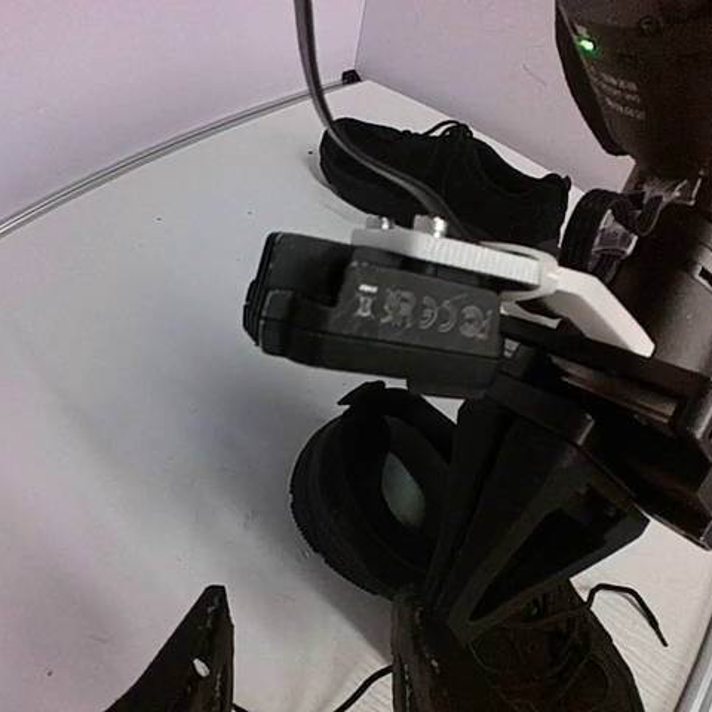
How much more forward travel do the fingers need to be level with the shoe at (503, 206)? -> 35.9 cm
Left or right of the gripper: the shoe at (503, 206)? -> right
